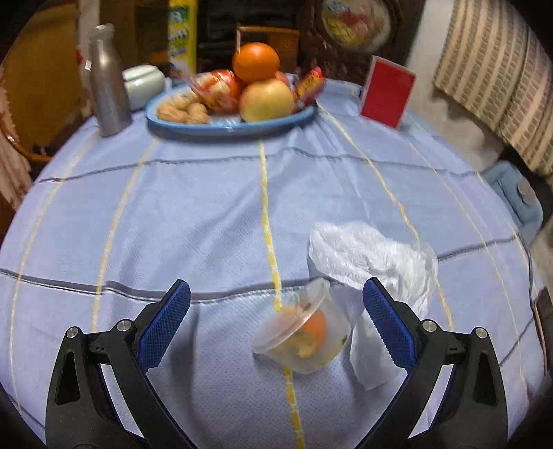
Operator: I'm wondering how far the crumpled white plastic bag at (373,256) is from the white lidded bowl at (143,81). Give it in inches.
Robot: 19.0 in.
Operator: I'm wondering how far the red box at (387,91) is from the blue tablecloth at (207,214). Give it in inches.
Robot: 16.3 in.
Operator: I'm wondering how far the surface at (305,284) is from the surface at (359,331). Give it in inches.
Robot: 2.2 in.
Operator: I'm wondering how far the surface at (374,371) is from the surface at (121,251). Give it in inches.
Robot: 8.2 in.
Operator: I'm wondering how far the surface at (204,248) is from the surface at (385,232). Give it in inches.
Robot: 6.6 in.
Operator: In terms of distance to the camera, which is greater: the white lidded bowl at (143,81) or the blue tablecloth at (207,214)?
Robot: The white lidded bowl.
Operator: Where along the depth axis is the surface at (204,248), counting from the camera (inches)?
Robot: 6.3 in.
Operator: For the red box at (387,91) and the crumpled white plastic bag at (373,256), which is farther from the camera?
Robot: The red box.
